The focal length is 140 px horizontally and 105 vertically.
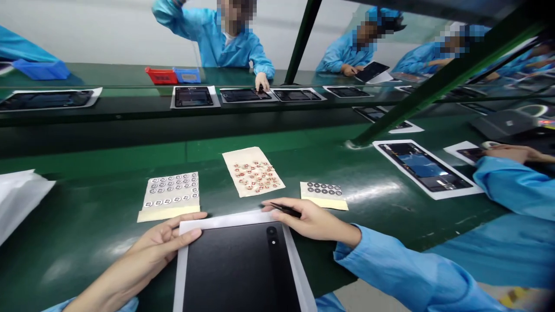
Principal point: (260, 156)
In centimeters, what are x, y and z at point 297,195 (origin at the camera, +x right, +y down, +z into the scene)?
(9.4, 12.9, 34.8)

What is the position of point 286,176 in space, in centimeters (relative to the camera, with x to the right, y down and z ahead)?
(7.5, 7.1, 38.5)

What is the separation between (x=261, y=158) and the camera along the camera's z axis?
1.383 feet

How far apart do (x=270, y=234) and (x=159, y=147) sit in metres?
0.440

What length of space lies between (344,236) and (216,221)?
0.709 ft

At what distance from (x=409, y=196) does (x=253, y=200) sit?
431 mm

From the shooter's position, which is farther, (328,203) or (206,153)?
(206,153)

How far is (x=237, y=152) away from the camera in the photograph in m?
0.431

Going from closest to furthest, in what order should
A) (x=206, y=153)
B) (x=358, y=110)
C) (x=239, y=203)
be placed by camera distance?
(x=239, y=203), (x=206, y=153), (x=358, y=110)

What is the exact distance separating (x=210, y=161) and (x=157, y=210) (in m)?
0.190

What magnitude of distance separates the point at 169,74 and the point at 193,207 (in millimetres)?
858

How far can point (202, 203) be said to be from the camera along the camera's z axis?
12.52 inches

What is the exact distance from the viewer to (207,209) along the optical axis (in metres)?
0.307

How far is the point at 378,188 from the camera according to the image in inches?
15.17

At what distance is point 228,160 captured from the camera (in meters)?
0.406

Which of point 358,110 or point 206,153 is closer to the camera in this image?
point 206,153

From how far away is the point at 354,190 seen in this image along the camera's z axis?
374 mm

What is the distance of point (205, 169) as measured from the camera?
38.0cm

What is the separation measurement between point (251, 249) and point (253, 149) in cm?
32.0

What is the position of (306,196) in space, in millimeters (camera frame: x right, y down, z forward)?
(118, 133, 349)

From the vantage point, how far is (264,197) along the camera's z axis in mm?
339

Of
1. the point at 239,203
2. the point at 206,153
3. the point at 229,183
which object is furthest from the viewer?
the point at 206,153
